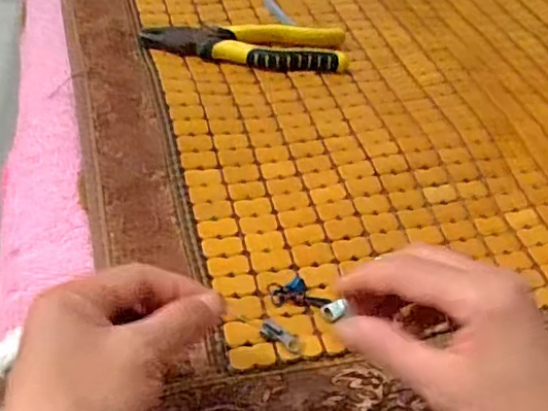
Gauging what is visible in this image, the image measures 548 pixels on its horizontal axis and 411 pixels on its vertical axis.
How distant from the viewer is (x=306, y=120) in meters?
0.50

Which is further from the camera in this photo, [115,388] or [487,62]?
[487,62]

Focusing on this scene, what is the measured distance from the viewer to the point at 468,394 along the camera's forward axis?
0.24 meters

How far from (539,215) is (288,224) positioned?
20.1 cm

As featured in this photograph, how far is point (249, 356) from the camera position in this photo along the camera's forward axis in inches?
13.80

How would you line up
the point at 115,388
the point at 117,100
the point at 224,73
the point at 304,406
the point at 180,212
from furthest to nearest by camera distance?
the point at 224,73, the point at 117,100, the point at 180,212, the point at 304,406, the point at 115,388

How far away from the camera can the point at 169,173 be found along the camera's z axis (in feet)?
1.47

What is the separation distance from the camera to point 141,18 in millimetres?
582

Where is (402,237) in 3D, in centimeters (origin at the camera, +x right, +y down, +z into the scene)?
(9.3, 2.3, 42.6)

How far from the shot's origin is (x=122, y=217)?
0.41 metres

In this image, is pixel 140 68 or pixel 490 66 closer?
pixel 140 68

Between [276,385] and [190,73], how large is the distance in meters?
0.30

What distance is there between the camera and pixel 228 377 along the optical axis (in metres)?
0.34

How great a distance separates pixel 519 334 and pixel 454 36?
0.46 metres

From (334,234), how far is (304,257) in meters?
0.03

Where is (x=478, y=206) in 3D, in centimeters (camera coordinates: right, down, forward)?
(16.0, 0.1, 45.7)

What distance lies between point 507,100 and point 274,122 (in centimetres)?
22.4

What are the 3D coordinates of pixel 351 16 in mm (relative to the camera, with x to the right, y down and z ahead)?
(82, -199, 621)

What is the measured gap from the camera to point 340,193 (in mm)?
444

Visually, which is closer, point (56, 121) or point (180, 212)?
point (180, 212)

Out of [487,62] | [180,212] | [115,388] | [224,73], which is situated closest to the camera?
[115,388]

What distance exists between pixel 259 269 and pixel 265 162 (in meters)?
0.11

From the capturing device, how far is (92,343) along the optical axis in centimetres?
22.8
